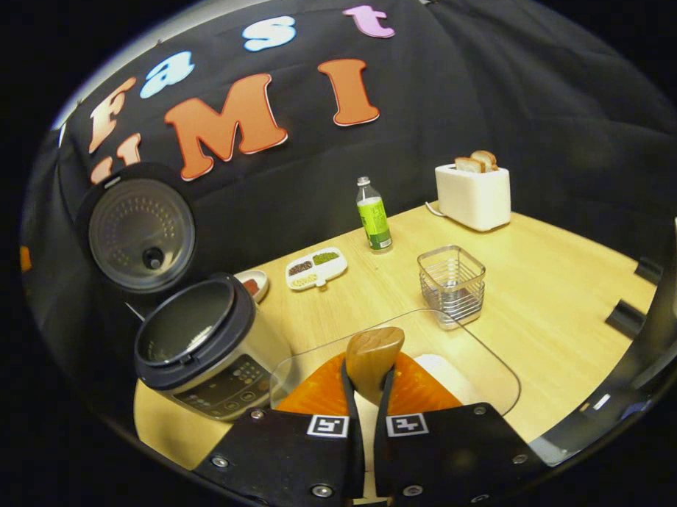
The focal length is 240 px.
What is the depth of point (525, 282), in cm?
34.6
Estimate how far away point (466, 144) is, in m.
0.819
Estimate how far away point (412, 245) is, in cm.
61.3
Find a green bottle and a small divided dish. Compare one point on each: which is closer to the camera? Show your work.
Green bottle: pixel (371, 210), depth ~ 55.4 cm
Small divided dish: pixel (316, 267), depth ~ 61.1 cm
Depths: 55.4 < 61.1
Closer: green bottle
